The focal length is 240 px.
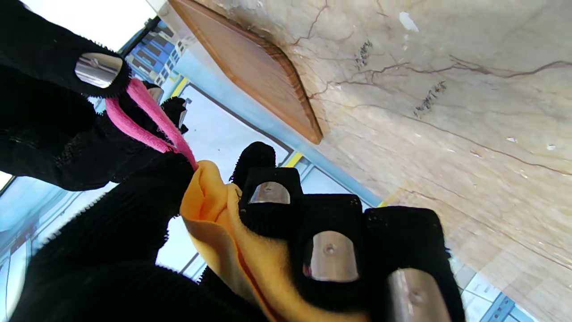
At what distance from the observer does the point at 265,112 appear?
665 millimetres

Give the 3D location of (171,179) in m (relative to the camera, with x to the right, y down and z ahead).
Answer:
(-0.036, 0.003, 0.082)

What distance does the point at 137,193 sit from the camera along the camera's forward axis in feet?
0.224

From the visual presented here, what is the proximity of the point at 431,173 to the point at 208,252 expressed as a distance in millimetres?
233

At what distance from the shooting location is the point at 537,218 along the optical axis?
169 mm

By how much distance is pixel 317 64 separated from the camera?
0.232 meters

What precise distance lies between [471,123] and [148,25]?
1.098m

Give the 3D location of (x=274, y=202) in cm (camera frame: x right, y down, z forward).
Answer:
(-0.2, 0.9, 6.7)

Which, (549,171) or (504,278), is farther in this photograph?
(504,278)

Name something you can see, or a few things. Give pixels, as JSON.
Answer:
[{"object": "pink band", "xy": [150, 119]}]

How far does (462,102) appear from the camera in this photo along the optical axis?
0.458 feet

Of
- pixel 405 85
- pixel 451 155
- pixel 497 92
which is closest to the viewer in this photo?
pixel 497 92

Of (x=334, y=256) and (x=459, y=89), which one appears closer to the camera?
(x=334, y=256)

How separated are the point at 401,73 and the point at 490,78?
0.168 ft

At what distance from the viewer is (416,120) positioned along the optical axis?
18.7cm

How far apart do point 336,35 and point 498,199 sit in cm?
17.7

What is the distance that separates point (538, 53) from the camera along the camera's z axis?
9.2cm

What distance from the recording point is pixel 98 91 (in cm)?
9.7
